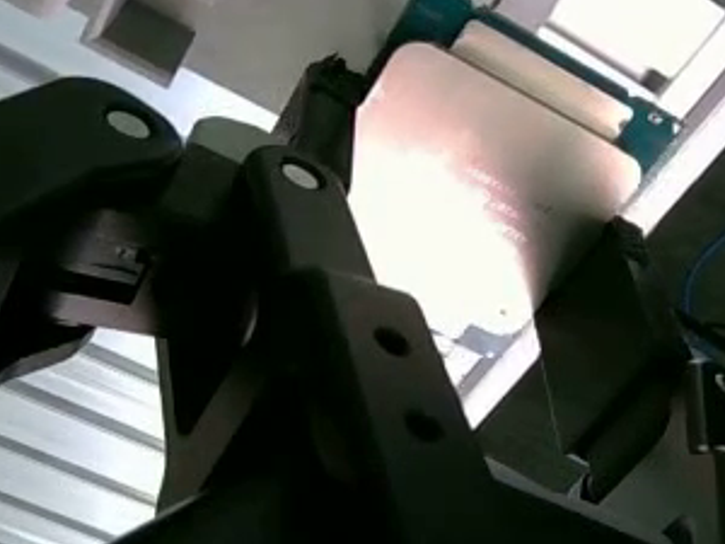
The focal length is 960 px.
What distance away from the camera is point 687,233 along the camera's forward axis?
1.326 metres

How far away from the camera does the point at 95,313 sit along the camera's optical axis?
0.110 metres

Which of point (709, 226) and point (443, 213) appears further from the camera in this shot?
point (709, 226)

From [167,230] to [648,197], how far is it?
31.5 centimetres

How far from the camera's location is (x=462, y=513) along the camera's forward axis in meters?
0.073

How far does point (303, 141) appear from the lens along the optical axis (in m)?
0.132

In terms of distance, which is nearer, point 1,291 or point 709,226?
point 1,291

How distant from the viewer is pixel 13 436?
18.76 inches

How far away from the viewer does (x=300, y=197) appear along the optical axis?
10.9cm

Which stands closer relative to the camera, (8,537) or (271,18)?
(271,18)

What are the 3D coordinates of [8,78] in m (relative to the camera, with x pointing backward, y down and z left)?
(-0.370, -0.075, 0.136)

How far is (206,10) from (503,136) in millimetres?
227

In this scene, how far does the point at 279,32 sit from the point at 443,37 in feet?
0.703

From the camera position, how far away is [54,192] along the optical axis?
0.307 ft

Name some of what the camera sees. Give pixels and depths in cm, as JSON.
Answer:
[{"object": "cpu", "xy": [486, 194], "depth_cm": 14.9}]

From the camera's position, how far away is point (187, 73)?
0.363m

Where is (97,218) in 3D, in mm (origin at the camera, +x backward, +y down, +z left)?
(-104, -6, 28)
